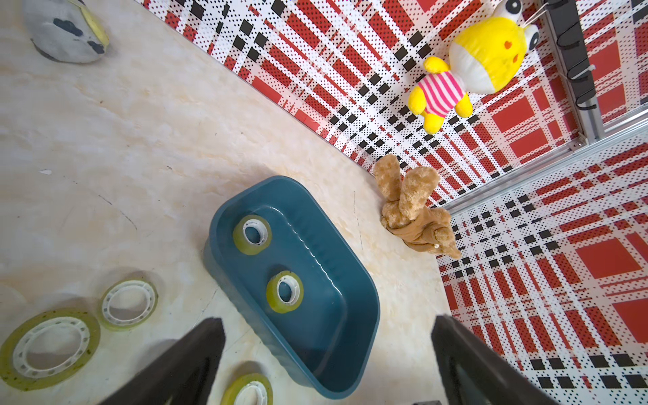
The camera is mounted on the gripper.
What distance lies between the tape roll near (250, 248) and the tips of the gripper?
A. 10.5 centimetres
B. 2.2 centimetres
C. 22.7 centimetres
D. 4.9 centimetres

C.

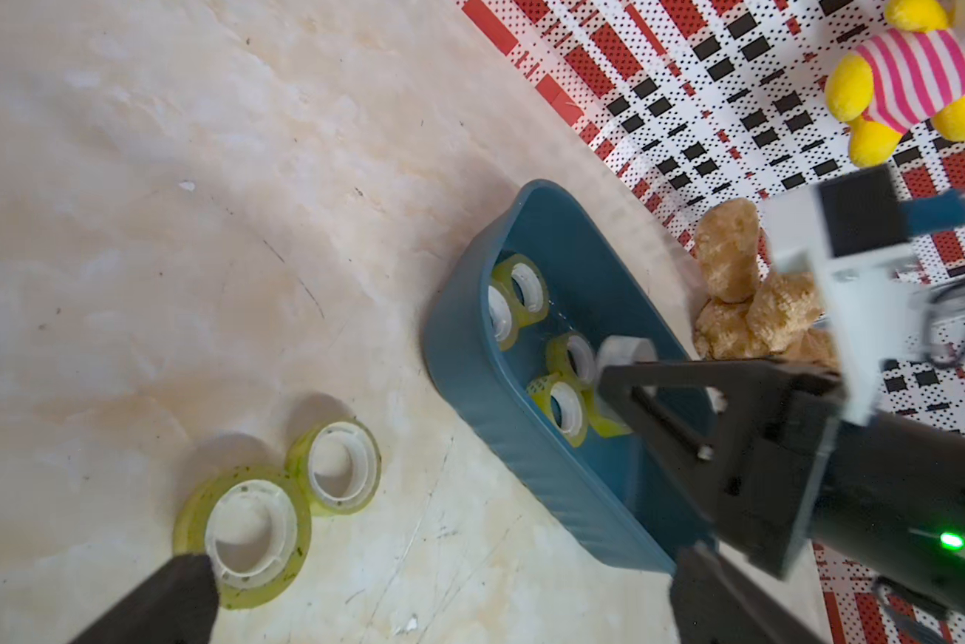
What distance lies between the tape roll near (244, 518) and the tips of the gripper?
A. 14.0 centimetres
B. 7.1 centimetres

A.

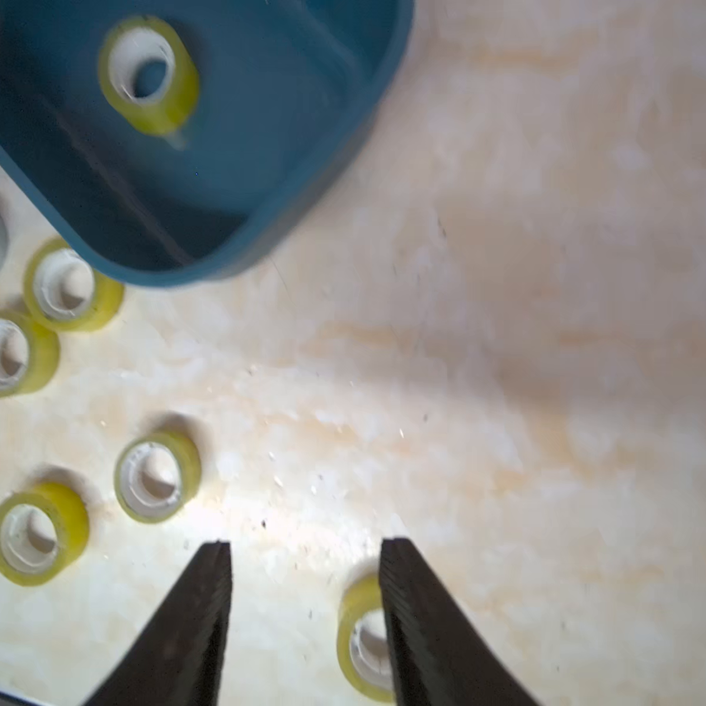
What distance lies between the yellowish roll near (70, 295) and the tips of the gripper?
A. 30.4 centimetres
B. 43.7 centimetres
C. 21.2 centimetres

C.

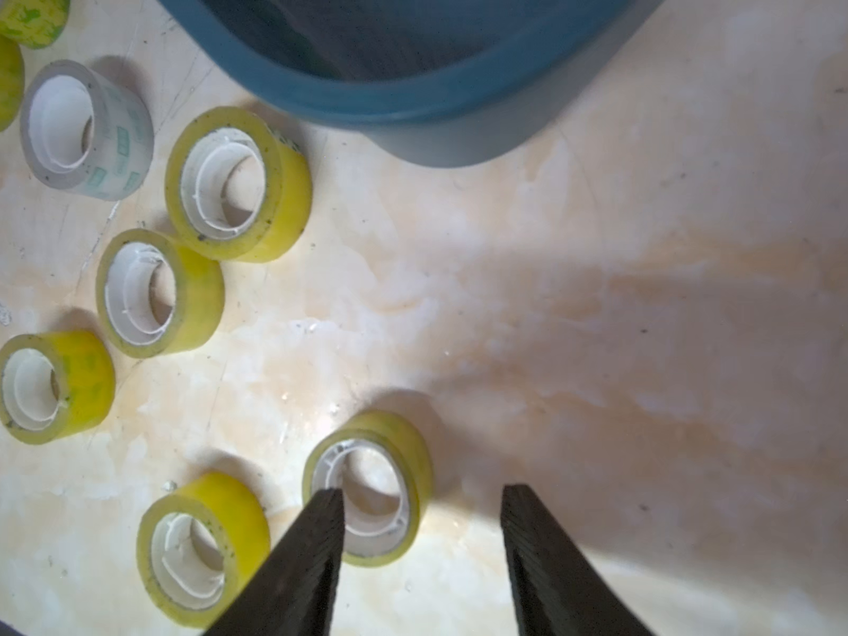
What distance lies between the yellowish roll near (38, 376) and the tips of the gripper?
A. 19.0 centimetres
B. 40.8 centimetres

A.

